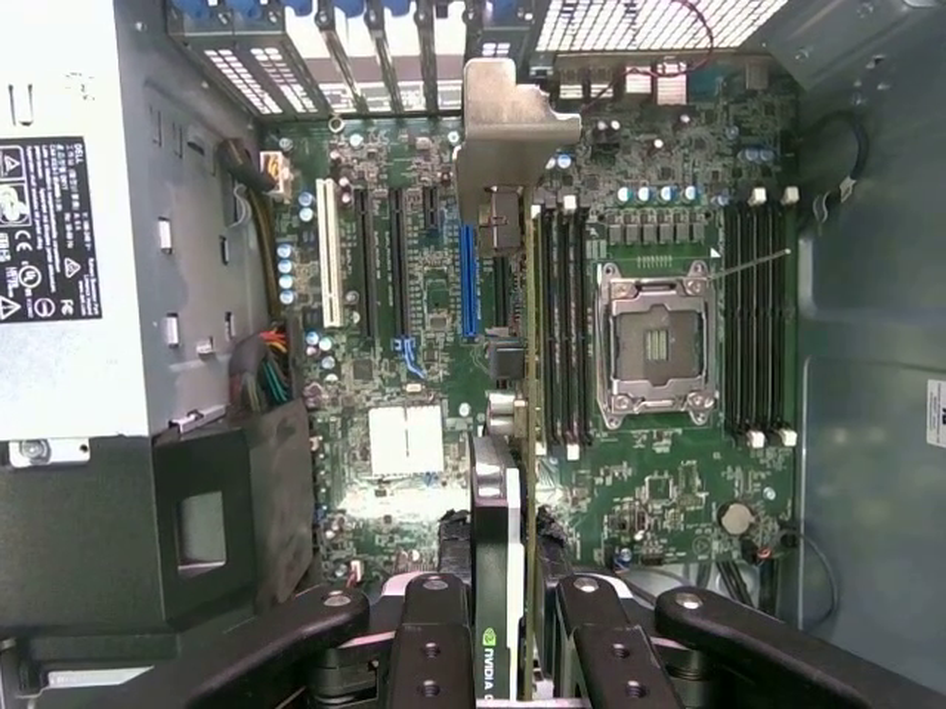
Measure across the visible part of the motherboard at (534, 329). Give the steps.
True span ≈ 30.4 cm
Endpoints: (307, 348), (794, 308)
Apparent span = √((794 − 307)² + (348 − 308)²) = 489 px
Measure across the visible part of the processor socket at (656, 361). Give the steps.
True span ≈ 8.4 cm
Endpoints: (656, 278), (656, 412)
Apparent span = 412 − 278 = 134 px
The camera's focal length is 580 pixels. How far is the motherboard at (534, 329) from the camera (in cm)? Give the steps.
Distance = focal length × true span / apparent span = 580 × 30.4 / 489 = 36.1 cm
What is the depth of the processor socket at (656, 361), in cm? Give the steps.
Distance = focal length × true span / apparent span = 580 × 8.4 / 134 = 36.4 cm
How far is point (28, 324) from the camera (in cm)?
20.8
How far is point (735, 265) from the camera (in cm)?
35.8
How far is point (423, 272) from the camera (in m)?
0.356
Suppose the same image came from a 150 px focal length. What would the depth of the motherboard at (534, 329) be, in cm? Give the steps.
Distance = focal length × true span / apparent span = 150 × 30.4 / 489 = 9.3 cm
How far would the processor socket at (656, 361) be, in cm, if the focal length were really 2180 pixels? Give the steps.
Distance = focal length × true span / apparent span = 2180 × 8.4 / 134 = 136.7 cm
